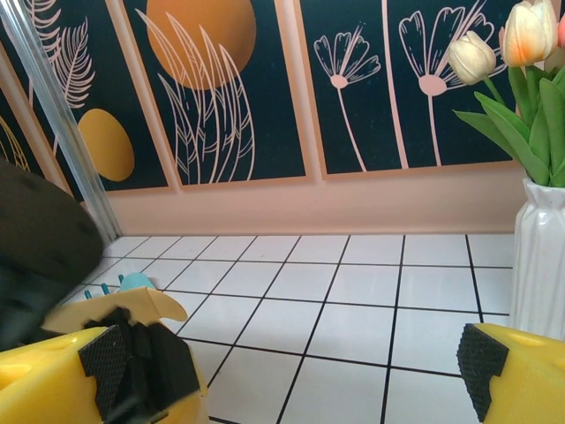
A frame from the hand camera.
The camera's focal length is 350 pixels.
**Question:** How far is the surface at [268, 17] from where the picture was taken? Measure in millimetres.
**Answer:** 588 millimetres

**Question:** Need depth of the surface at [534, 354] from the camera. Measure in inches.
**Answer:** 3 inches

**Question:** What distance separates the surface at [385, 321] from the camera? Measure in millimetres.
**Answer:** 446 millimetres

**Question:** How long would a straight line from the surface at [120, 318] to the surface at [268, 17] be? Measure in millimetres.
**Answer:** 556 millimetres

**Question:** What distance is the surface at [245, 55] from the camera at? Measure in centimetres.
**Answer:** 63 centimetres

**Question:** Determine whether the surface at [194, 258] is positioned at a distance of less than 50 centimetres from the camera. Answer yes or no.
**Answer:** no

